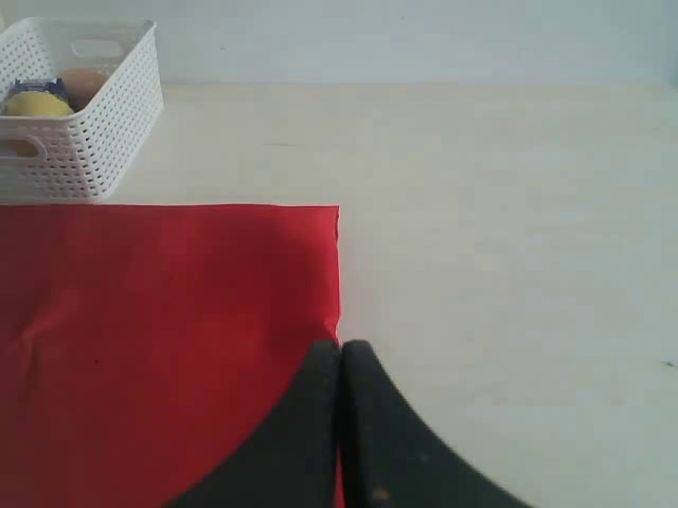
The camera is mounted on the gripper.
Q: Tell me by how much pixel [310, 304] is farther from the camera than pixel [413, 465]. Give it in cm.
A: 29.8
Q: How far does pixel [367, 308] lie from the point of view of this shot (cm)?
A: 37.9
Q: How big is the depth gap between pixel [489, 328] and pixel [168, 413] (cm)?
A: 5.8
